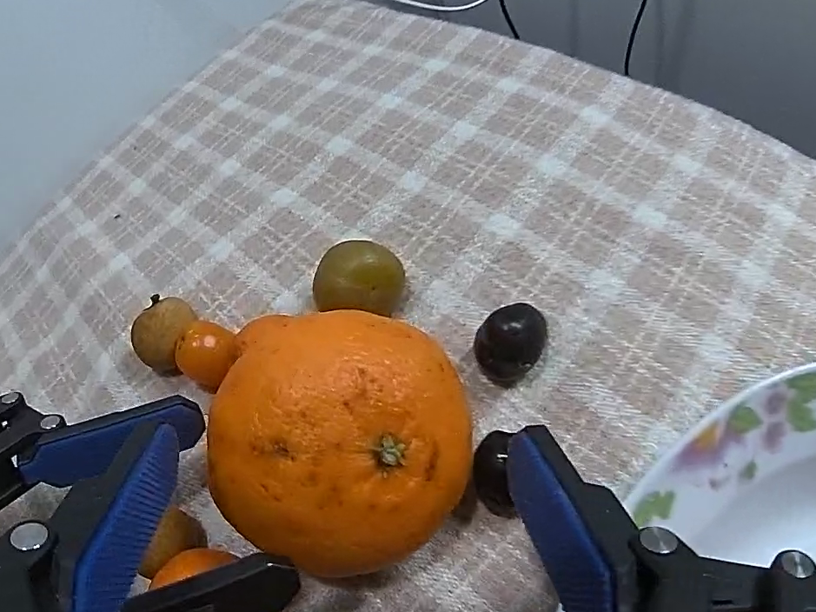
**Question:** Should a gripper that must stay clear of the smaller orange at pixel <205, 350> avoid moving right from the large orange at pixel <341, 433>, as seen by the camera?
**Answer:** No.

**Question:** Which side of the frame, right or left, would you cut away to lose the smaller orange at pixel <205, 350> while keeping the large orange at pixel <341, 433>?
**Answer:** Left.

